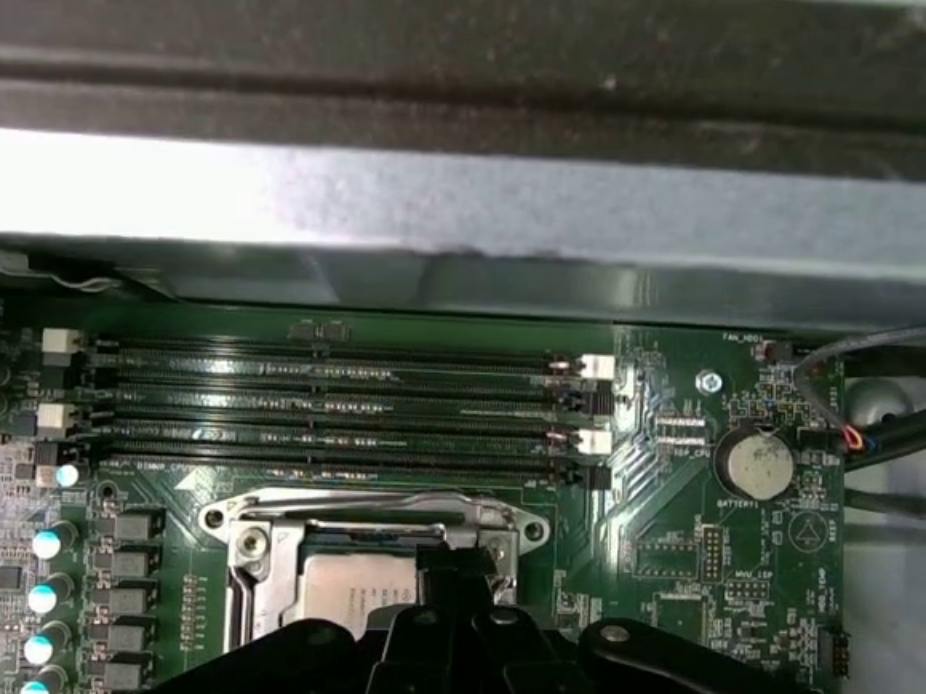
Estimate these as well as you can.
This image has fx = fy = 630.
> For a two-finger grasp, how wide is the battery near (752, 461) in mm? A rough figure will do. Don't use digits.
Twenty-three millimetres
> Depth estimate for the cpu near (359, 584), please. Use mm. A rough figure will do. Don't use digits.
One hundred seventy-eight millimetres
